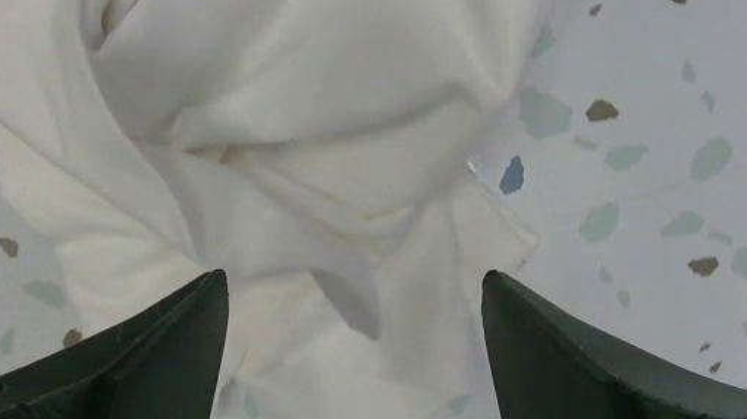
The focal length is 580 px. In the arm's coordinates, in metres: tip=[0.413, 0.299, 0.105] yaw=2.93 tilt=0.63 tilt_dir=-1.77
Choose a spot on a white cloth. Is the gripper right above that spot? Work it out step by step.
White cloth: at (239, 65)
Where the gripper would land: (356, 204)
Offset right in the image ≈ -0.042 m
Offset up in the image ≈ 0.056 m
Image right, in the arm's axes = (cos(yaw), sin(yaw)) = (cos(2.93), sin(2.93)) = (-0.978, 0.210)
Image up, in the arm's axes = (-sin(yaw), cos(yaw)) = (-0.210, -0.978)
Move = offset right × image right + offset up × image up = -0.042 × (-0.978, 0.210) + 0.056 × (-0.210, -0.978) = (0.029, -0.064) m
Target = tip + move = (0.413, 0.299) + (0.029, -0.064) = (0.442, 0.235) m
Distance to move = √(0.029² + (-0.064)²) = 0.070 m
Lined up (within 0.02 m)? 0.070 ≥ 0.02, so no
